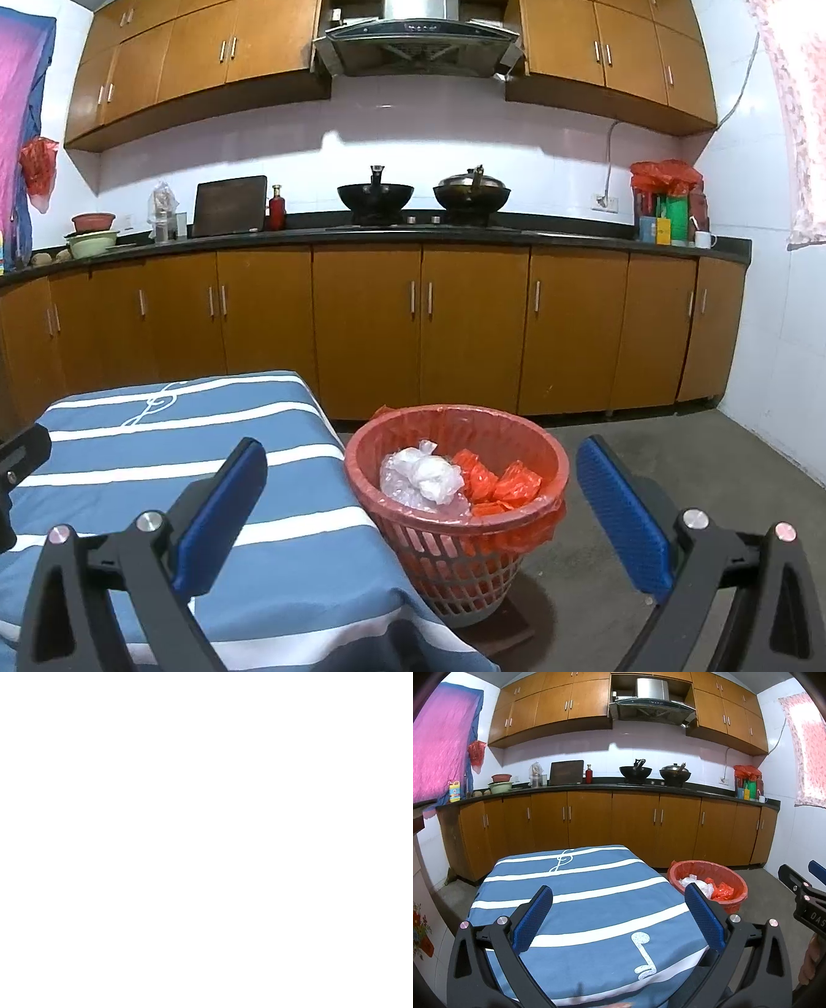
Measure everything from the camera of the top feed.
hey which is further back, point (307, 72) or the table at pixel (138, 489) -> Point (307, 72), it's more distant.
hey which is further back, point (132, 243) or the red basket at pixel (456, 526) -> Point (132, 243), it's more distant.
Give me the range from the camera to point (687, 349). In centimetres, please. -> The depth is 133.4 centimetres.
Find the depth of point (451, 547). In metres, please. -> Depth: 0.342 metres.
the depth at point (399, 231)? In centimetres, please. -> Roughly 122.7 centimetres from the viewpoint.
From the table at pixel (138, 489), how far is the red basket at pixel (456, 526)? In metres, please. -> It's about 0.365 metres.
